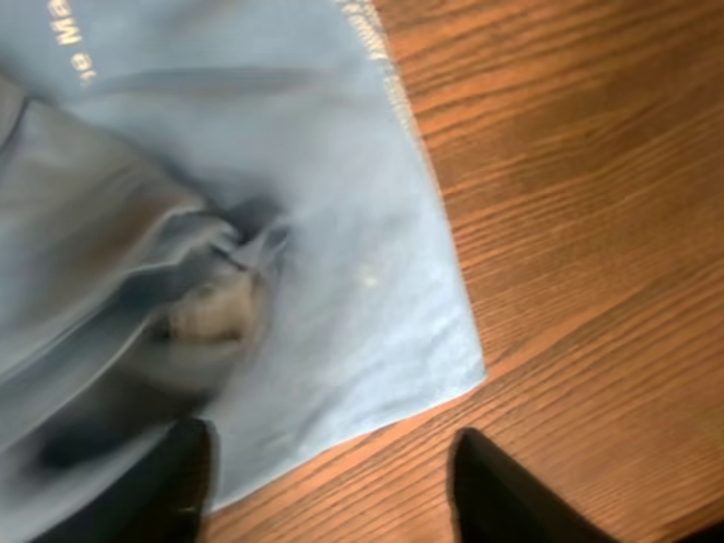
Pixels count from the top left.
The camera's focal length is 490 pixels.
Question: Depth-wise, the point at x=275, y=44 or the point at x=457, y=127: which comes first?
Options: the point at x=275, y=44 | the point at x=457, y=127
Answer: the point at x=275, y=44

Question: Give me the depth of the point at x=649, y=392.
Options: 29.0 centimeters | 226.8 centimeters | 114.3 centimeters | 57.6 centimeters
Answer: 29.0 centimeters

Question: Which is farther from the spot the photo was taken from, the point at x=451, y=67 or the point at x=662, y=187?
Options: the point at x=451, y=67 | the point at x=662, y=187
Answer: the point at x=662, y=187

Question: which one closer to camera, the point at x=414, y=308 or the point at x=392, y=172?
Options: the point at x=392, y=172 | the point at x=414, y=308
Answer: the point at x=392, y=172

